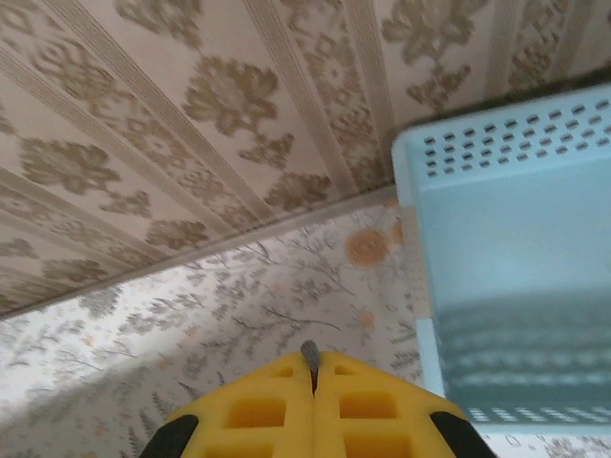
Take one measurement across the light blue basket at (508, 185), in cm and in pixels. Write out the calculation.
Physical size ≈ 21.2 cm
Opposite edges: (501, 109), (501, 430)
Apparent size = 430 − 109 = 321 px
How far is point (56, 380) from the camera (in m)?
0.404
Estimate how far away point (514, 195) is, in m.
0.323
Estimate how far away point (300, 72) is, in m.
0.247
